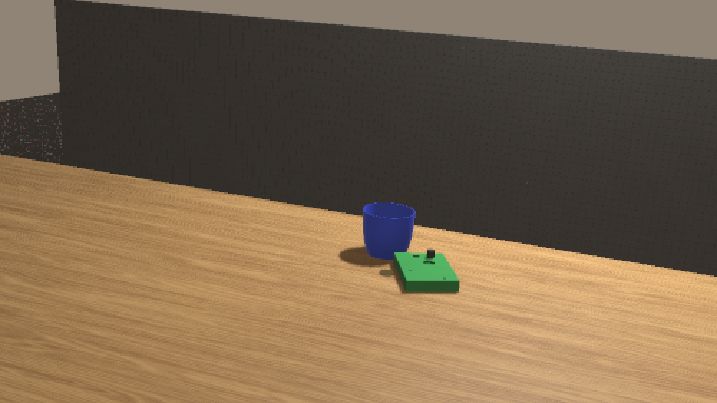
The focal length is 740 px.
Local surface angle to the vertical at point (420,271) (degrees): 88
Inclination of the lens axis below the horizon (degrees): 16
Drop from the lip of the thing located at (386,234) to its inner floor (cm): 6.8
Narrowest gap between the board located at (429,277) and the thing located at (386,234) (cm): 0.9
